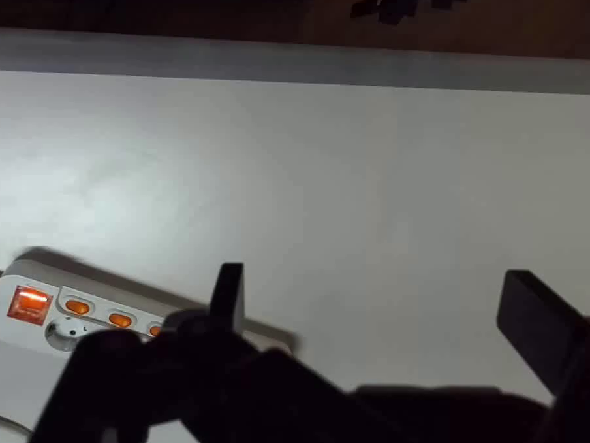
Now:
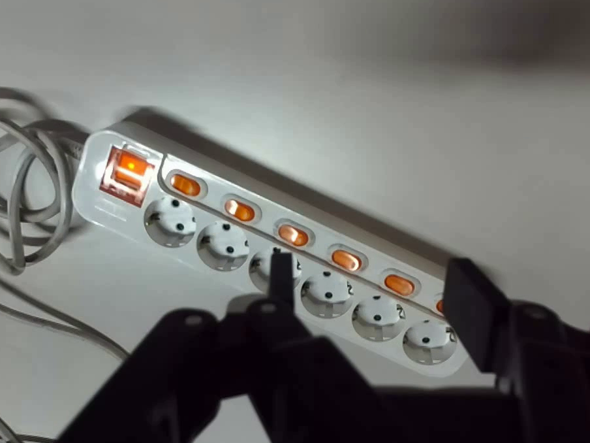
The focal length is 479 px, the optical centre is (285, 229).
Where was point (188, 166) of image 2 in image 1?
[79, 293]
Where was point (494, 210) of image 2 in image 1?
[296, 296]
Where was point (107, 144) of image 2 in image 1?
[13, 284]
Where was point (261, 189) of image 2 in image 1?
[135, 300]
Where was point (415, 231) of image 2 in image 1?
[247, 314]
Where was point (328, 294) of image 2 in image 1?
hidden
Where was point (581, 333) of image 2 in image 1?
on the gripper
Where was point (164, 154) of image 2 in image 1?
[60, 287]
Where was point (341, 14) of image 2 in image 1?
[184, 183]
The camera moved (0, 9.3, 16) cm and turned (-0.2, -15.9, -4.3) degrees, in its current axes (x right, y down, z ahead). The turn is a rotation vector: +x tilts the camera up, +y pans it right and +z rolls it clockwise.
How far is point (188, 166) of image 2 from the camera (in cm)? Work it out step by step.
Match in image 1: (79, 293)
Lens distortion: small
Corrected for the turn = (79, 293) rotated by (0.2, 15.9, 4.3) degrees = (219, 277)
Shift in y = 277 - 166 = 111 px
Pixels from centre = 277 - 229 = 48 px
Depth = (focal length * move down - pixels from centre * move ahead) / shift = (479 * 9.3 - 48 * 16) / 111 = (4454.7 - 768) / 111 = 3686.7 / 111 = 33.2 cm
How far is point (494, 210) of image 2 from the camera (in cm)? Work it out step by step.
Match in image 1: (296, 296)
Lens distortion: small
Corrected for the turn = (296, 296) rotated by (0.2, 15.9, 4.3) degrees = (428, 303)
Shift in y = 303 - 210 = 93 px
Pixels from centre = 303 - 229 = 74 px
Depth = (focal length * move down - pixels from centre * move ahead) / shift = (479 * 9.3 - 74 * 16) / 93 = (4454.7 - 1184) / 93 = 3270.7 / 93 = 35.2 cm
